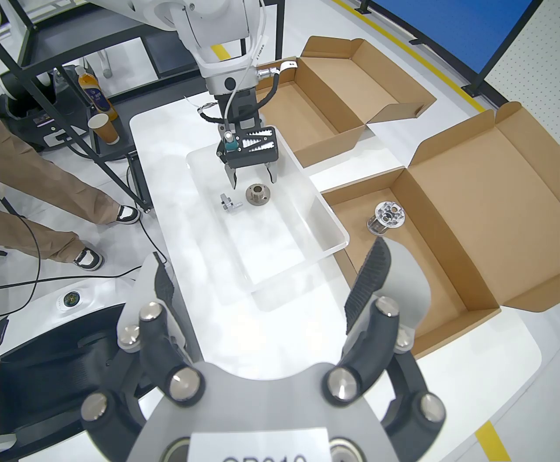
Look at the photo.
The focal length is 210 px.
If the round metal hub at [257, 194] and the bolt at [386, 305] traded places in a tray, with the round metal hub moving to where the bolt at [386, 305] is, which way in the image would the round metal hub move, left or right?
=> Right
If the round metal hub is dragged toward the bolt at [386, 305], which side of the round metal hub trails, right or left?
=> Left
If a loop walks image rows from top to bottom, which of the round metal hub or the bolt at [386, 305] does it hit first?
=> The round metal hub
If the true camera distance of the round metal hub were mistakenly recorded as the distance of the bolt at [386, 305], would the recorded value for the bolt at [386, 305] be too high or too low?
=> Too high
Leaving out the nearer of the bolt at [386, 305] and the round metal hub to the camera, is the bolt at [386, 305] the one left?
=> No
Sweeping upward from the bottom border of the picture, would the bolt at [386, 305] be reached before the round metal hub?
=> Yes
